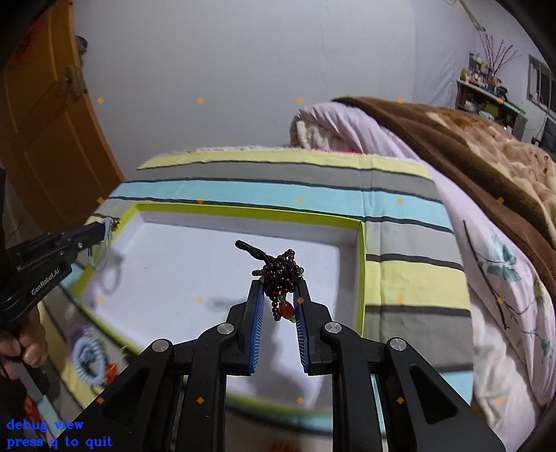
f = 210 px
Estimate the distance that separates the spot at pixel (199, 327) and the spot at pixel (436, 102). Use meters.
2.183
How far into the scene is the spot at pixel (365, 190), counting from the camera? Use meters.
0.252
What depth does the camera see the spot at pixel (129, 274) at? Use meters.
0.203
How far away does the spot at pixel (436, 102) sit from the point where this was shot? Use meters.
1.211
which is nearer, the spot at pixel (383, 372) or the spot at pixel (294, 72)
spot at pixel (383, 372)
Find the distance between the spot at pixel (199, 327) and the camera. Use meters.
0.159
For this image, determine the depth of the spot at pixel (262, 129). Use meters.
1.192
